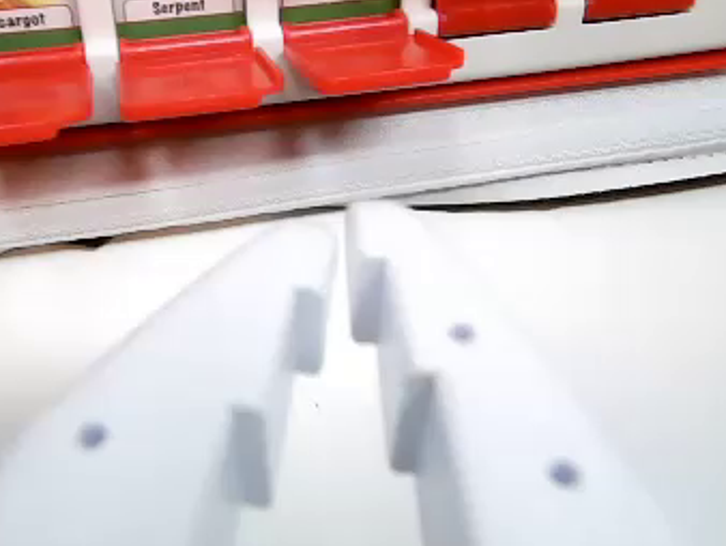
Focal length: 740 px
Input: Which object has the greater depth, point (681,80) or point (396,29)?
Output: Point (681,80).
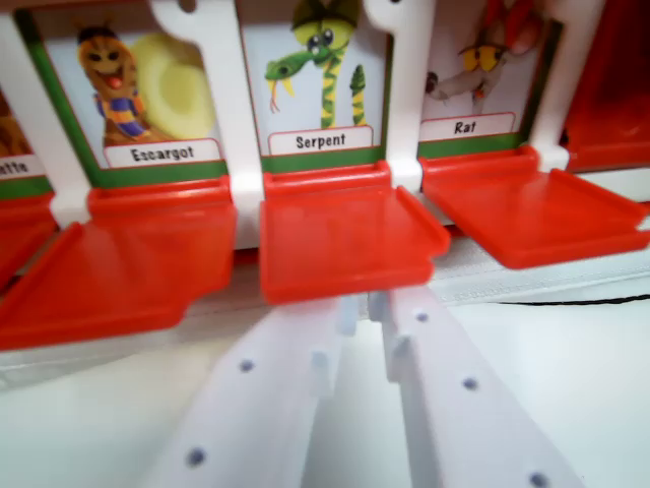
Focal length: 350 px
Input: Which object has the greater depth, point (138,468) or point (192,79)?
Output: Point (138,468).
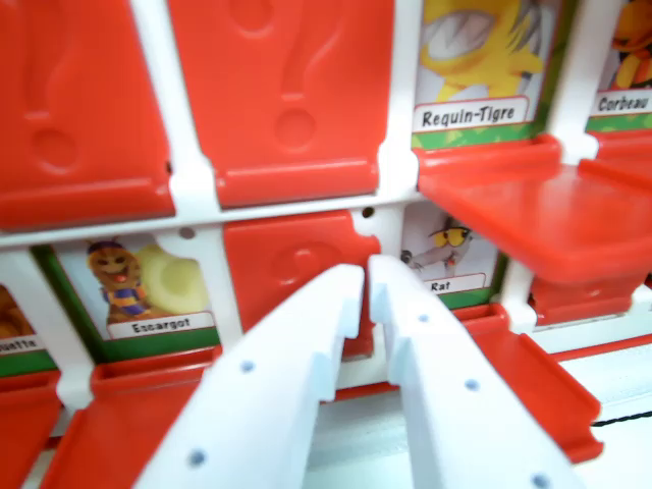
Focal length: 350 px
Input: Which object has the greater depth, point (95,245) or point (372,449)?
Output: Point (372,449).
